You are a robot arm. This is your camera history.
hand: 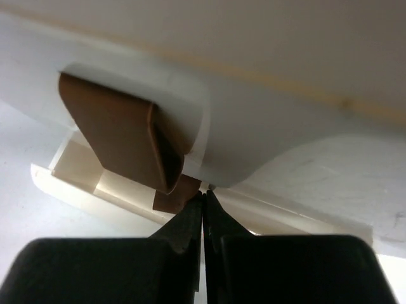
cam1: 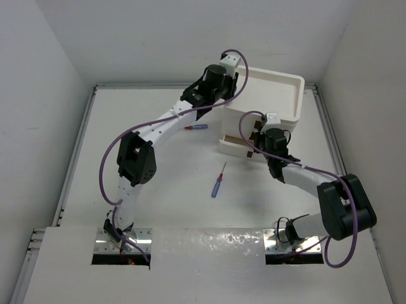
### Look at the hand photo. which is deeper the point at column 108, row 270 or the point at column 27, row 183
point at column 27, row 183

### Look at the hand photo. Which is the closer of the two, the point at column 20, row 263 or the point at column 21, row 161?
point at column 20, row 263

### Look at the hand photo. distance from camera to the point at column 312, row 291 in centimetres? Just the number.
3.0

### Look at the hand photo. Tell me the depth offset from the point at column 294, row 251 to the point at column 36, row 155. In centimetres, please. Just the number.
24.0

